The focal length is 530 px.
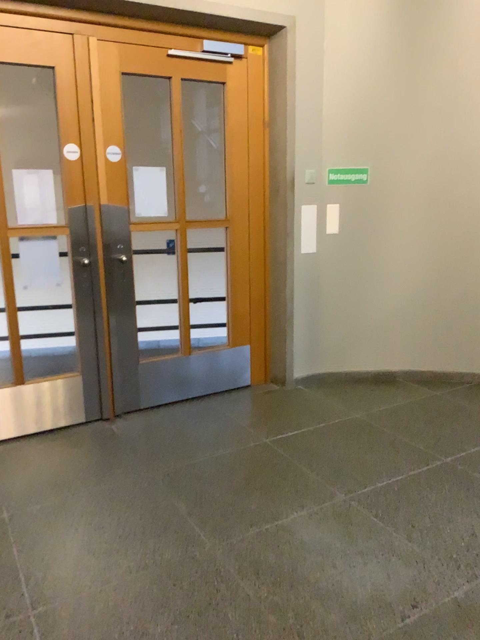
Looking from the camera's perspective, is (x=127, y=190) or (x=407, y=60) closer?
(x=127, y=190)

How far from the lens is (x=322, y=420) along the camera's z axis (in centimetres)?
333

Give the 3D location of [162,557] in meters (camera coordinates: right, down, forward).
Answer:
(-0.30, 0.95, 2.07)

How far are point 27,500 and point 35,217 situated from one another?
4.90 feet

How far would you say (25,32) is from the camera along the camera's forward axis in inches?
110

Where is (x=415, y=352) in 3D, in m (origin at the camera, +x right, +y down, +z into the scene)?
(1.32, 0.30, 4.01)

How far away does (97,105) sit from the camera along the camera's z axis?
9.95 feet

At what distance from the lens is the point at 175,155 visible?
3320 mm

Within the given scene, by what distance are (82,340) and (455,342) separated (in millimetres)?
2652

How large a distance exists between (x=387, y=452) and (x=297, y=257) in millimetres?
1490

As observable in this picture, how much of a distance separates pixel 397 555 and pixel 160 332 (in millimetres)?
2039

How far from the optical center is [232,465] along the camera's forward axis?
2.77 m

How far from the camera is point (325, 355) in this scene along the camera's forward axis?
4000 millimetres

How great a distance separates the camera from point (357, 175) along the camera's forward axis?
3730 millimetres

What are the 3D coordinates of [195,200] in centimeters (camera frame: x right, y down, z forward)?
(-29, -75, 356)

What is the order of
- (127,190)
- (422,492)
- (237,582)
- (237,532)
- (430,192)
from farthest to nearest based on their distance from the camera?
(430,192)
(127,190)
(422,492)
(237,532)
(237,582)

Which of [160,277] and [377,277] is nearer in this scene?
[160,277]

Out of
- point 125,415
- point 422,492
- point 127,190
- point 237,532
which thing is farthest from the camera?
point 125,415

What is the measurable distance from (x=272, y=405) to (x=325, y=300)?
0.88 meters

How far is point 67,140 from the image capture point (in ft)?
9.78

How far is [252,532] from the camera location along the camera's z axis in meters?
2.21

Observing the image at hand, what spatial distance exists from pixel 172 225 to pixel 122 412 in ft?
4.11
